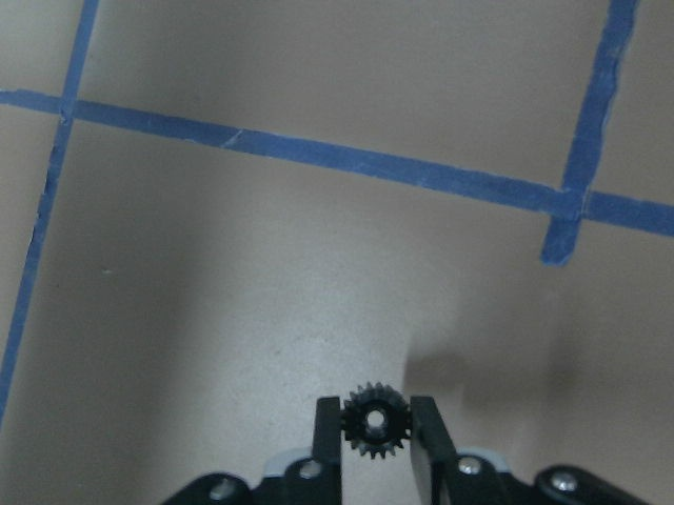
Query: I want to know how far point (156, 57) is from the camera. I need it in millimetres. No need to be exact. Tell me briefly.
Result: 234 mm from the camera.
Query: Estimate how far point (513, 26) lies from point (255, 20) in the physical scene. I need it in millimetres. No need to be exact. Answer in a sentence.
Result: The distance is about 109 mm.
Query: Compare point (252, 268) with point (513, 26): which one is closer to the camera? Answer in a sentence.
Result: That would be point (513, 26).
Query: which one closer to camera, point (282, 349) or point (110, 144)? Tell me briefly.
Result: Point (282, 349), by the look of it.
Query: Give the depth of point (555, 413) relative to the camera. I need it in millimetres. No need to be exact. Tell me briefly.
Result: Roughly 166 mm.
Query: Based on this photo, what's the distance between point (156, 57) and point (555, 413), in millimetres? No need to be exact. Tell me briefly.
Result: Approximately 229 mm.
Query: For this image, determine the depth of point (255, 20). I need it in millimetres. No need to be exact. Answer in a sentence.
Result: Its depth is about 216 mm.
